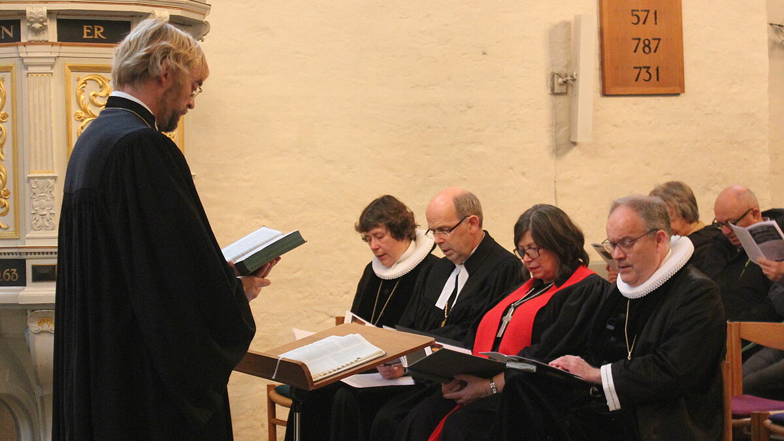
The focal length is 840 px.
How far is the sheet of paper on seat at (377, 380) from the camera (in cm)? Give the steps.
Opposite edges: (342, 382), (412, 378)
Actual size ≈ 34.8 cm
Size in pixels = sqrt((412 - 342)^2 + (382 - 378)^2) = 70 px
Distance from the camera = focal length * actual size / size in pixels = 840 * 34.8 / 70 = 417.6 cm
